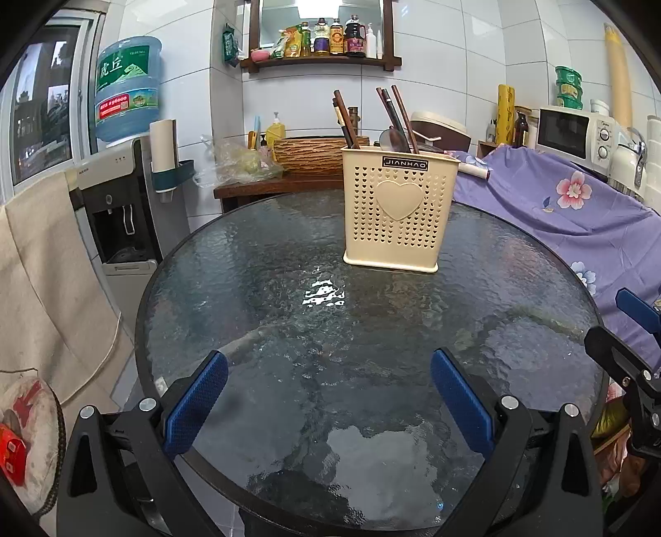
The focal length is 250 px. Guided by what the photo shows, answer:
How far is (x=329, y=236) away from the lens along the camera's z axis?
1.419 feet

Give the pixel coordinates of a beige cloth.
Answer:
(46, 264)

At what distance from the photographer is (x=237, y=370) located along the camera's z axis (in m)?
0.203

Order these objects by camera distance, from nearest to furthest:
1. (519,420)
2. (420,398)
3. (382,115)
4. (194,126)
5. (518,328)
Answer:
(519,420) < (420,398) < (518,328) < (194,126) < (382,115)

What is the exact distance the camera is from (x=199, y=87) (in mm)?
635

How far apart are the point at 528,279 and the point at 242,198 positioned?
0.879m

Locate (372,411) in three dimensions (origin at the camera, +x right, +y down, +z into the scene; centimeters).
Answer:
(3.2, 10.1, 17.1)

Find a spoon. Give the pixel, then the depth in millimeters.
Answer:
(388, 138), 294 millimeters

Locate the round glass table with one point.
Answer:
(256,289)

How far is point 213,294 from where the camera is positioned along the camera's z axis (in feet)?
0.967

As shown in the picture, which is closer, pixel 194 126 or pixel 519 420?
pixel 519 420

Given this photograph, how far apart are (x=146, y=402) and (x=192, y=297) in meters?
0.255

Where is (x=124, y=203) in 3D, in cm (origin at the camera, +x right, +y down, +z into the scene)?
(-65.9, -24.0, 59.0)

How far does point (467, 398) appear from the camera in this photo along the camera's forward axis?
0.238 ft

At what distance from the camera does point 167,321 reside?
0.250 m

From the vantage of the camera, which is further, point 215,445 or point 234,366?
point 234,366

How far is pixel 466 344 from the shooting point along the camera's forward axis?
222 millimetres

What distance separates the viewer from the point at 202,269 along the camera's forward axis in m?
0.345

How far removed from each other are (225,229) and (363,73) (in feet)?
3.566

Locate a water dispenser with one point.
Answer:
(124, 206)

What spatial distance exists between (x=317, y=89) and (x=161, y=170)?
0.840 meters

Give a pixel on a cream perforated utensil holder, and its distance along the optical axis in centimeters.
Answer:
[399, 212], 29.4 centimeters
